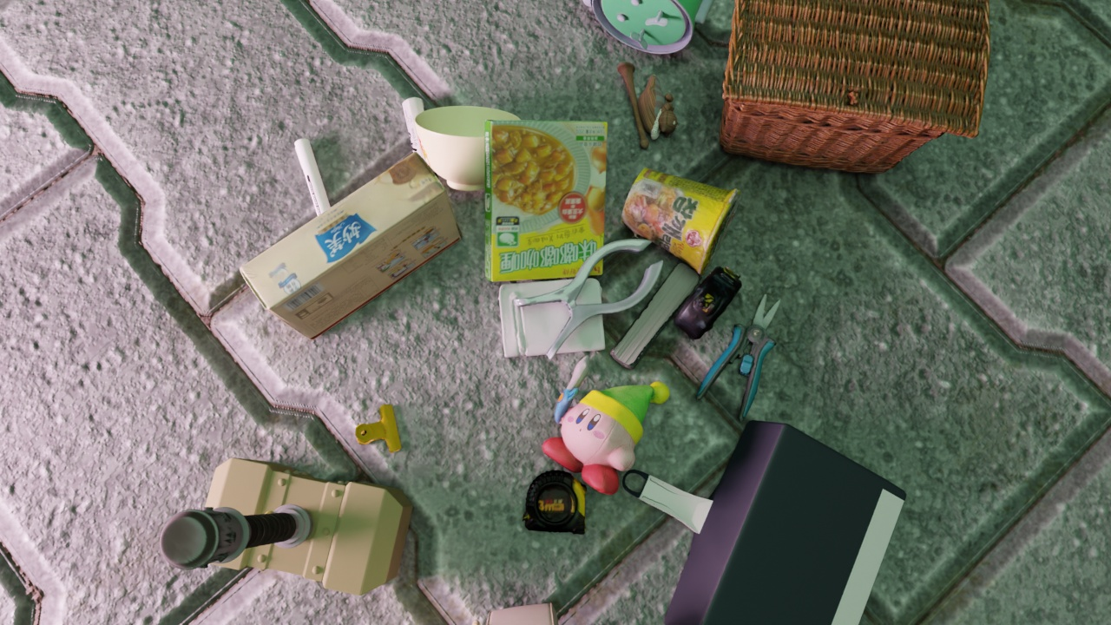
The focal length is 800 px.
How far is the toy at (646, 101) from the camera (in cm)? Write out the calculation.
Opposite edges: (622, 62), (647, 148)
Physical size ≈ 10.5 cm
Size in the image = √((647 − 622)² + (148 − 62)²) = 90 px
Distance = focal length × physical size / size in the image = 800 × 10.5 / 90 = 93.3 cm
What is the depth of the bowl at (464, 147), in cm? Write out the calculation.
Opposite edges: (414, 118), (519, 118)
Physical size ≈ 11.7 cm
Size in the image = 519 − 414 = 105 px
Distance = focal length × physical size / size in the image = 800 × 11.7 / 105 = 89.1 cm
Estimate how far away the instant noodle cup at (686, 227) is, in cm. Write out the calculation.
Opposite edges: (628, 192), (721, 232)
Physical size ≈ 11.2 cm
Size in the image = √((721 − 628)² + (232 − 192)²) = 101 px
Distance = focal length × physical size / size in the image = 800 × 11.2 / 101 = 88.7 cm
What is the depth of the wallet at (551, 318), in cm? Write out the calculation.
Opposite edges: (500, 318), (602, 318)
Physical size ≈ 11.4 cm
Size in the image = 602 − 500 = 102 px
Distance = focal length × physical size / size in the image = 800 × 11.4 / 102 = 89.4 cm
